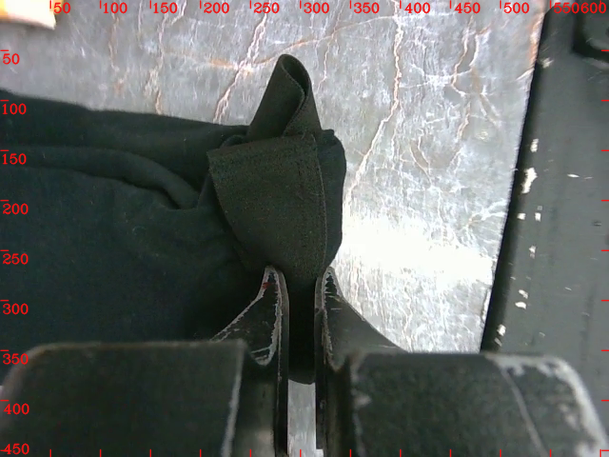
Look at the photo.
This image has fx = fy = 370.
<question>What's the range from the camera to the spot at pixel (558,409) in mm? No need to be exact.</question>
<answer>approx. 31 mm</answer>
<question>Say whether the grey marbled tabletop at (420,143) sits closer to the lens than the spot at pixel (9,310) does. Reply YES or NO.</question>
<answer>NO</answer>
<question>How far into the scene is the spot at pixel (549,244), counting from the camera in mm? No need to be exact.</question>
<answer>approx. 172 mm</answer>
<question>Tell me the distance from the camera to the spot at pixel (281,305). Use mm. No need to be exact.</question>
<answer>approx. 103 mm</answer>
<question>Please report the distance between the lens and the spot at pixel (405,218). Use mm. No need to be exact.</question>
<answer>approx. 170 mm</answer>
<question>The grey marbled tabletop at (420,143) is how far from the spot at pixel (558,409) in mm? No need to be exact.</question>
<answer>approx. 159 mm</answer>
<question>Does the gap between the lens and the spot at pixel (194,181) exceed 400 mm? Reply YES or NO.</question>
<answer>NO</answer>
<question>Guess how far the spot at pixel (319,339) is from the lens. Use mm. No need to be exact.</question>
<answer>approx. 82 mm</answer>
